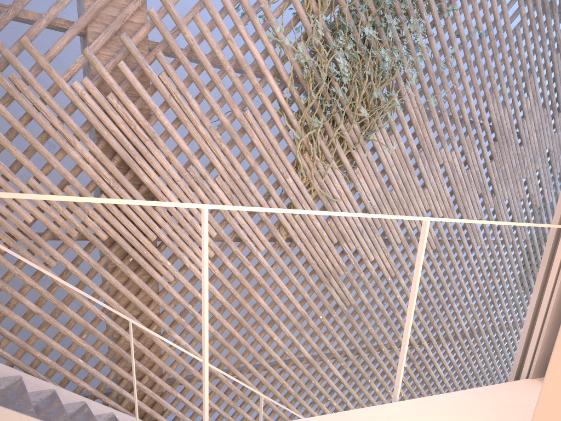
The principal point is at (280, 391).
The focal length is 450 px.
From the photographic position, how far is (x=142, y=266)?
2149 millimetres

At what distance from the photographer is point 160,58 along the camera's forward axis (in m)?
1.88

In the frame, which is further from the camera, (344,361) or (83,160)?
(344,361)

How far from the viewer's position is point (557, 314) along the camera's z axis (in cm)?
145

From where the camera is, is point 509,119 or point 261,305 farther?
point 509,119

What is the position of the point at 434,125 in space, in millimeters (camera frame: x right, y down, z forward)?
(993, -1712, 2902)

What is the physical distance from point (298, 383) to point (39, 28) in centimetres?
209

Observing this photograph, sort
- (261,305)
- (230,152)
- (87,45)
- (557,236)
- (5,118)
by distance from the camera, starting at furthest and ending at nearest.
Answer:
(261,305)
(230,152)
(87,45)
(5,118)
(557,236)

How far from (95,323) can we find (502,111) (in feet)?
9.97

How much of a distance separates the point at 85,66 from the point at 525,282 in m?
3.72

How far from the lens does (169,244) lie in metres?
2.17

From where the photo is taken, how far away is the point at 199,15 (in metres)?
1.90

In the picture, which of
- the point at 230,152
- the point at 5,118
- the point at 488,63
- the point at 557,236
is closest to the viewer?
the point at 557,236

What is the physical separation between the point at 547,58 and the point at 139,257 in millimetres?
3235

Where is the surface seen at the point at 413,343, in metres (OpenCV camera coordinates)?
(1.02, -0.37, 3.47)

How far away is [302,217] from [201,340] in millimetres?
899

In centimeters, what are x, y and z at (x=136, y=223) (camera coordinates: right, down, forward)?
(-66, -77, 206)

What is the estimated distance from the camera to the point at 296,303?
271cm

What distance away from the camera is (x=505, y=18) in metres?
2.84

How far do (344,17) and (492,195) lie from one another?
5.73ft

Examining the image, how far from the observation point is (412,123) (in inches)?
108

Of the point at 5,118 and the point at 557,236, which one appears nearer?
the point at 557,236

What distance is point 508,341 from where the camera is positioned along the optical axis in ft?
13.9
